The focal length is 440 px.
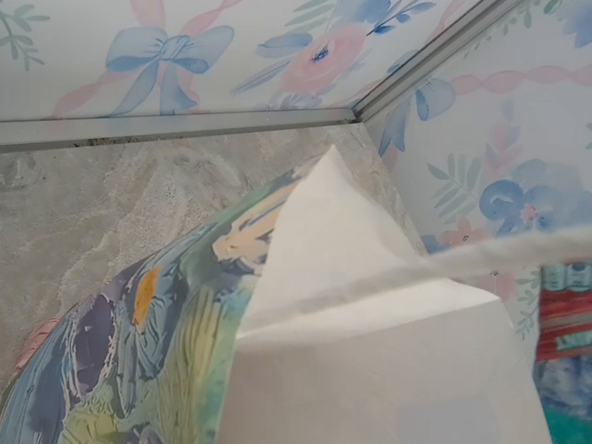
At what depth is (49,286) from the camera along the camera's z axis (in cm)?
31.6

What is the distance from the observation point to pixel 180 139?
1.630ft

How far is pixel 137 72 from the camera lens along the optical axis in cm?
42.9

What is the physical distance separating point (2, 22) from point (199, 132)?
10.30 inches

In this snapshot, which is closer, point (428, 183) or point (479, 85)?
point (479, 85)

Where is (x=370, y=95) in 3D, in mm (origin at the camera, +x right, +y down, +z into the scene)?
(117, -204, 870)

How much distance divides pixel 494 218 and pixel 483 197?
3.6 cm

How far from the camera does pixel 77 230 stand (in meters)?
0.355

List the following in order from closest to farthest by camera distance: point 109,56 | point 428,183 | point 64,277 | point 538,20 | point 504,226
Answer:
point 64,277, point 109,56, point 538,20, point 504,226, point 428,183

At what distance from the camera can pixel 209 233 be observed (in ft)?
0.387

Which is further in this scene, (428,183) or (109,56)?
(428,183)

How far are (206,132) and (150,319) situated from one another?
1.511 ft

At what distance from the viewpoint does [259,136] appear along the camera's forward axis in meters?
0.608

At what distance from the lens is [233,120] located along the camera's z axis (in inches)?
23.42

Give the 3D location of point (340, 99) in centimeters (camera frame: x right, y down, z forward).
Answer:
(6.3, -18.7, 81.5)

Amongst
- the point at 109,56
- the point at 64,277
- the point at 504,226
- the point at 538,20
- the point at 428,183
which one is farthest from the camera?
the point at 428,183

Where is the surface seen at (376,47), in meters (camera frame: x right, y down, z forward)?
(0.102, -0.228, 0.710)

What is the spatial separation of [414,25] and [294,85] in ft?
0.619

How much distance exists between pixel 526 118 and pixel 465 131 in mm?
80

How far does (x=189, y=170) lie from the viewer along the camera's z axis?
48.5 cm

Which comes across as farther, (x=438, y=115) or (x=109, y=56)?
(x=438, y=115)

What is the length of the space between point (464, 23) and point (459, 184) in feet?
0.747

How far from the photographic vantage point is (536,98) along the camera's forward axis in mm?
771
